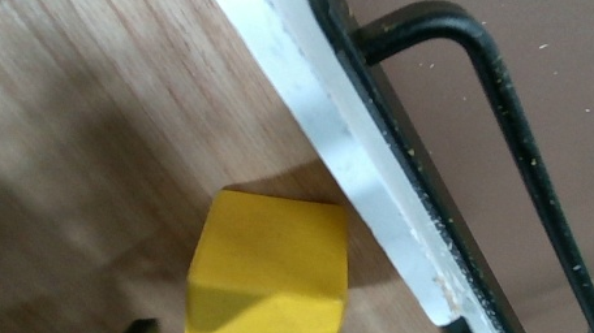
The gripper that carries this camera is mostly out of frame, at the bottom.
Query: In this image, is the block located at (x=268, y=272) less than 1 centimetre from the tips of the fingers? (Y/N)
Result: N
